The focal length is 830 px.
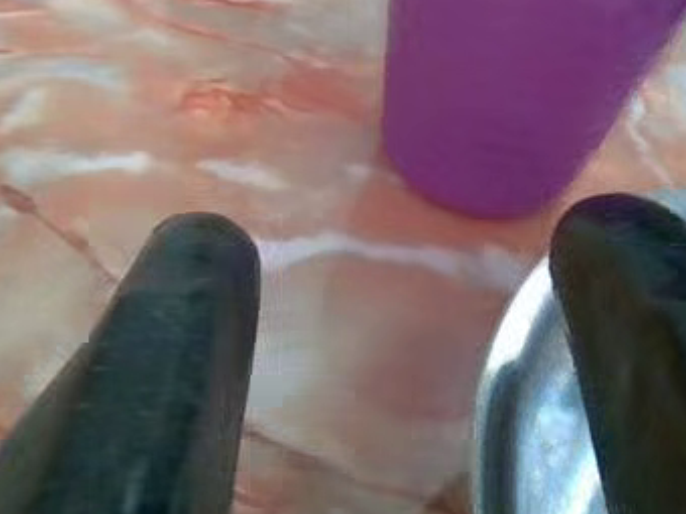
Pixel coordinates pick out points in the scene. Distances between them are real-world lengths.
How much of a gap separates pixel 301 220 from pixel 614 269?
0.122 meters

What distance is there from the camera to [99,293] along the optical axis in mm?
180

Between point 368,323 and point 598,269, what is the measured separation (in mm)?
95

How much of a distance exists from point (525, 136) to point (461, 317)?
4.4 cm

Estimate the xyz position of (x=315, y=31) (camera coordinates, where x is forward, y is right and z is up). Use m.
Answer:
(0.265, -0.009, 0.073)

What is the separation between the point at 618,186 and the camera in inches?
9.10

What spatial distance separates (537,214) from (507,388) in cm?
10.0

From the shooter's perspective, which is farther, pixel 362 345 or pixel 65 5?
pixel 65 5

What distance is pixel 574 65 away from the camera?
16.8 cm

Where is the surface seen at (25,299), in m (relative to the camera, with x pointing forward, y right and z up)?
(0.176, -0.067, -0.009)

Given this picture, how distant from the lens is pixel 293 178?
0.215 metres

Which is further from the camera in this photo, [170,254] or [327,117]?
[327,117]

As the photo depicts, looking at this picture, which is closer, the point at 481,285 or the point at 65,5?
the point at 481,285

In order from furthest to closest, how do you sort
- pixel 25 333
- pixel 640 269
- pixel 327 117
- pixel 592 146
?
pixel 327 117 > pixel 592 146 > pixel 25 333 > pixel 640 269

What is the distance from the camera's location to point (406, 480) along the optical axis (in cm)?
15.9

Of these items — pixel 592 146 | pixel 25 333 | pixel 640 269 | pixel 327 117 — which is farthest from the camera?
pixel 327 117

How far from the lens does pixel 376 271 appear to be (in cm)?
19.6

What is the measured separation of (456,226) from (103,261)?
87mm

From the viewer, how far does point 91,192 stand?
0.201 m

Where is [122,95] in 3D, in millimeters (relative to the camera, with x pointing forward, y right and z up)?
(228, -61, 45)

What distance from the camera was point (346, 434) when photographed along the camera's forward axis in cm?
16.4

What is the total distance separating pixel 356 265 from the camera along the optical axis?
0.645ft

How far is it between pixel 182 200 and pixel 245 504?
81mm
